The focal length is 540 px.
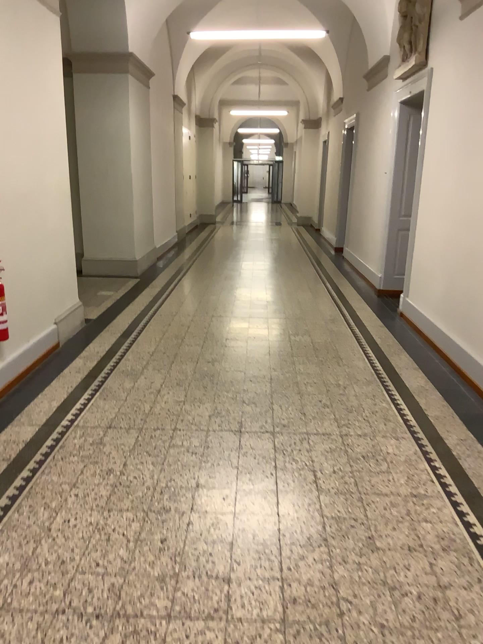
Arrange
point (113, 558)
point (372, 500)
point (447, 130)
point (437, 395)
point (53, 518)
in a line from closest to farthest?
1. point (113, 558)
2. point (53, 518)
3. point (372, 500)
4. point (437, 395)
5. point (447, 130)

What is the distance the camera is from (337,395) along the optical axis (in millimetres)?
3775

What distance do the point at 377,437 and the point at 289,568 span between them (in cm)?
125

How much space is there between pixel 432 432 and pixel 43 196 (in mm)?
3379

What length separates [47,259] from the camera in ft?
14.5

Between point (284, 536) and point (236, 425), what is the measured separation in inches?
41.5

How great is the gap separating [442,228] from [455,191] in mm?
351

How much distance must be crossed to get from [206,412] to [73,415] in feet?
2.74

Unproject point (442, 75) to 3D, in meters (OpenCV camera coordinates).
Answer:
(1.75, -2.07, 4.64)

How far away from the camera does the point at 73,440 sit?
3.06 meters

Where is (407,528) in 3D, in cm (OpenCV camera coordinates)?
(73, 94, 236)

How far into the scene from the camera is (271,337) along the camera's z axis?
4.97m

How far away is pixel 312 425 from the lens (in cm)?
331

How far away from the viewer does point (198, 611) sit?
6.21 ft

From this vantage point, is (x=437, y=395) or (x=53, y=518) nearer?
(x=53, y=518)

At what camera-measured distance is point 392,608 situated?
1.92 m

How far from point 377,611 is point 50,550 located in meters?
1.29

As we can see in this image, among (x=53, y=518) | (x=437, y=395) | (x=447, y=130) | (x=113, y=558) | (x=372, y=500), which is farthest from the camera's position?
(x=447, y=130)

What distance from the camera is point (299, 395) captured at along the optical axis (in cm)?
376

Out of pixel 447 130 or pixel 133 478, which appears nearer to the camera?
pixel 133 478

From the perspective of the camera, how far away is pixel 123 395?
3684 mm

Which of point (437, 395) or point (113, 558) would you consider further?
point (437, 395)

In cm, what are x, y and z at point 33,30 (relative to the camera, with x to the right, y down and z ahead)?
(-160, -220, 413)
